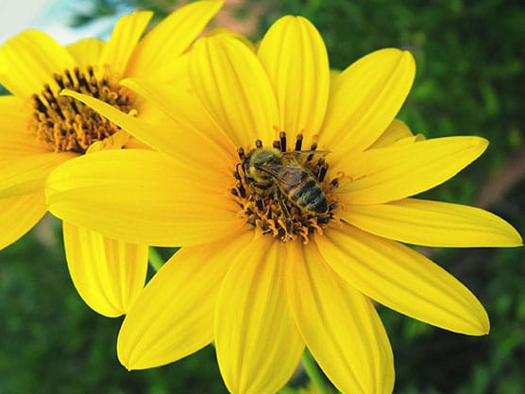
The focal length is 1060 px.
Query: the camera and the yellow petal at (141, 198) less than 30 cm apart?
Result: yes
